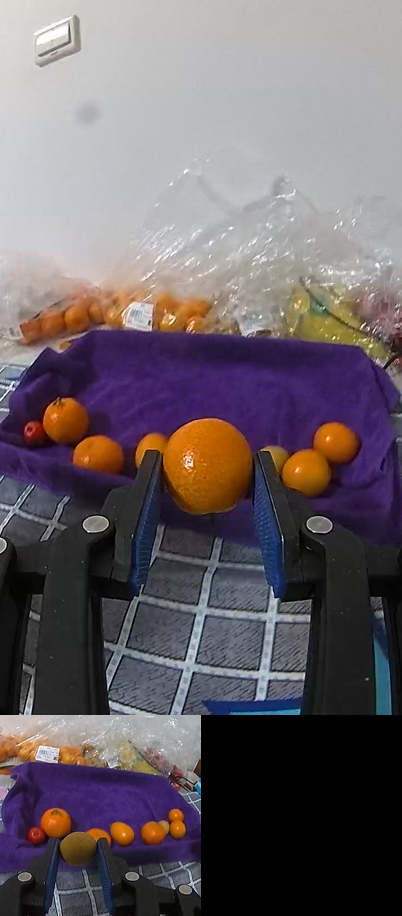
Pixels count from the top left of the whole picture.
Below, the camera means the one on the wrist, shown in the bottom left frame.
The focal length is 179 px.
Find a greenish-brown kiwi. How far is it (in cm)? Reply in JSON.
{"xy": [77, 847], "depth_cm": 11.0}
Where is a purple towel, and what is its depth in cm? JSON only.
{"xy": [95, 787], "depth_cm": 37.1}
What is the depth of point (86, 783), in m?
0.371
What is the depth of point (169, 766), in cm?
43.4
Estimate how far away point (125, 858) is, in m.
0.221
